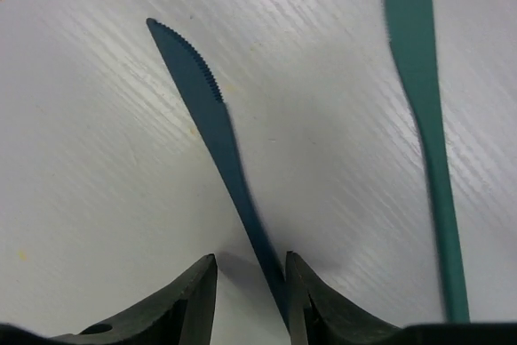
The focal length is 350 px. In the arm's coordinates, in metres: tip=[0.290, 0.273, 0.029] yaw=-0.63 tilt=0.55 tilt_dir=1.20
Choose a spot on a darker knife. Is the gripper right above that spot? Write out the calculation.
Darker knife: at (217, 115)
Spot straight below the gripper: (252, 256)
Error right in the picture ~ -0.012 m
Error up in the picture ~ 0.059 m
Picture right, in the arm's axes = (cos(yaw), sin(yaw)) = (cos(-0.63), sin(-0.63)) = (0.808, -0.589)
Picture up, in the arm's axes = (-sin(yaw), cos(yaw)) = (0.589, 0.808)
Move = error right * picture right + error up * picture up = -0.012 * (0.808, -0.589) + 0.059 * (0.589, 0.808) = (0.025, 0.055) m
Target = tip + move = (0.290, 0.273) + (0.025, 0.055) = (0.315, 0.328) m
Length of the move = sqrt(0.025**2 + 0.055**2) = 0.060 m
Lined up (within 0.02 m)? 0.060 >= 0.02, so no
